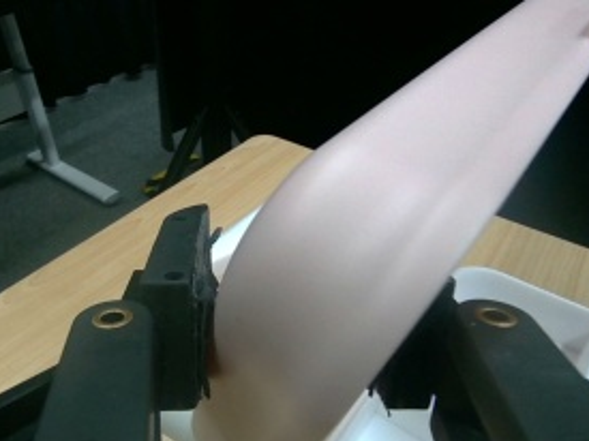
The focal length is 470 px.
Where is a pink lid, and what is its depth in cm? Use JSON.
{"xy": [390, 215], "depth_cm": 7.2}
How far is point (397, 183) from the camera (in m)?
0.074
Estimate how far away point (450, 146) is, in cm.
7.8
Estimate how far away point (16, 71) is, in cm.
154.4
